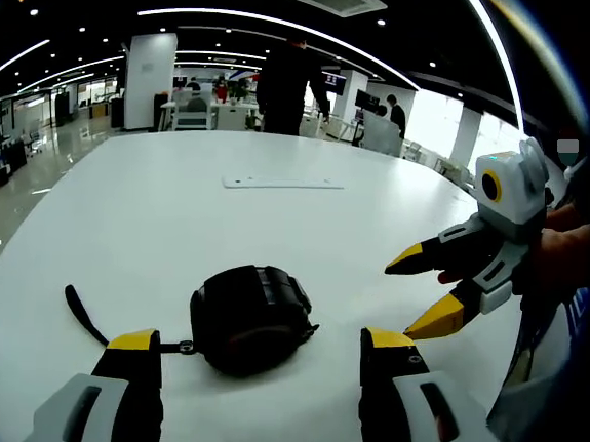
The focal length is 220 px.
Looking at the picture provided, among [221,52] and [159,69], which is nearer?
[159,69]

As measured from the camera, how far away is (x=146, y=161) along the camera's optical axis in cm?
45.4

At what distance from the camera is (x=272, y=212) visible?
1.200 ft

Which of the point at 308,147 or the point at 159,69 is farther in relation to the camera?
the point at 159,69

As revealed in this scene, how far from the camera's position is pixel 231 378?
13.7 centimetres

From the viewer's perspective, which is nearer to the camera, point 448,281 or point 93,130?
point 448,281

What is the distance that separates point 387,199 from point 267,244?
41.0cm

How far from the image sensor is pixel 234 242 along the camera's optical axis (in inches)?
11.05

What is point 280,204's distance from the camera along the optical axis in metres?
0.397

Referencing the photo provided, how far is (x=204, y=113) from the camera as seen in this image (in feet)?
8.111

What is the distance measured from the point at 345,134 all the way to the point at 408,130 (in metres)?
2.300

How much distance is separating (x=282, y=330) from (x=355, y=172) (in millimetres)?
649

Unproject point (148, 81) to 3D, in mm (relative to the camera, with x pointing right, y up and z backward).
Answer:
(-3533, 3580, -3716)

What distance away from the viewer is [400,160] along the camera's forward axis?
128.0cm

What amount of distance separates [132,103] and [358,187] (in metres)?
5.994

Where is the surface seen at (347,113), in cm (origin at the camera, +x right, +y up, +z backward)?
(169.4, 331.9, -607.7)

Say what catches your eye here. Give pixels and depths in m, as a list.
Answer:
- white pillar [150,78]: 3.702 m
- tape measure [250,318]: 0.115 m

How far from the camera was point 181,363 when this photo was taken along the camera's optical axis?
0.439 feet
